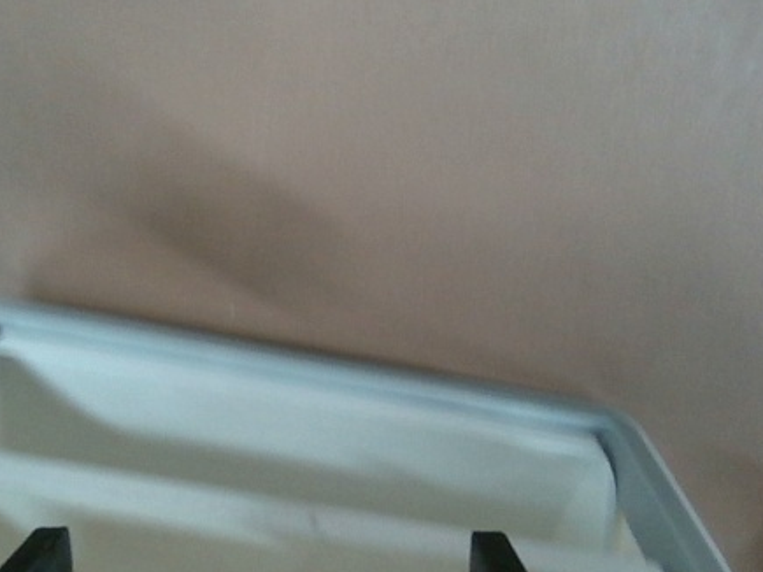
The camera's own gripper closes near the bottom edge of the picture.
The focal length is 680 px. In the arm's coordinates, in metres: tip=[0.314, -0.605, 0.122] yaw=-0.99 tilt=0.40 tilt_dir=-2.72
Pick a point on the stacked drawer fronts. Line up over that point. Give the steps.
Stacked drawer fronts: pixel (272, 523)
Spot straight below the gripper: (309, 315)
Offset right in the image ≈ -0.006 m
Offset up in the image ≈ -0.024 m
Image right, in the arm's axes = (cos(yaw), sin(yaw)) = (cos(-0.99), sin(-0.99)) = (0.549, -0.836)
Image up, in the arm's axes = (-sin(yaw), cos(yaw)) = (0.836, 0.549)
Move = offset right × image right + offset up × image up = -0.006 × (0.549, -0.836) + (-0.024) × (0.836, 0.549) = (-0.023, -0.008) m
New position = tip + move = (0.314, -0.605) + (-0.023, -0.008) = (0.291, -0.613) m
Distance to move = √((-0.023)² + (-0.008)²) = 0.024 m
Already lined up (within 0.02 m)? 0.024 ≥ 0.02, so no
